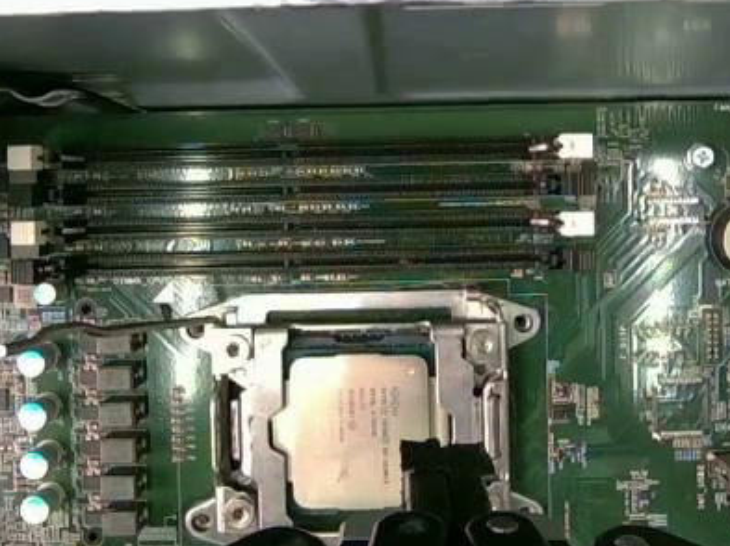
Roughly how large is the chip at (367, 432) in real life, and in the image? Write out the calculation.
Physical size ≈ 4.3 cm
Opposite edges: (273, 432), (430, 432)
Size in pixels = 430 − 273 = 157 px
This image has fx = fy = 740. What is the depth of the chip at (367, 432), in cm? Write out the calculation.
Depth = focal length × physical size / size in pixels = 740 × 4.3 / 157 = 20.3 cm
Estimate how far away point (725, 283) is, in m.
0.211
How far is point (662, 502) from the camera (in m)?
0.211
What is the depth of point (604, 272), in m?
0.211
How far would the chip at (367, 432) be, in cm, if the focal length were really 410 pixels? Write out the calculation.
Depth = focal length × physical size / size in pixels = 410 × 4.3 / 157 = 11.2 cm
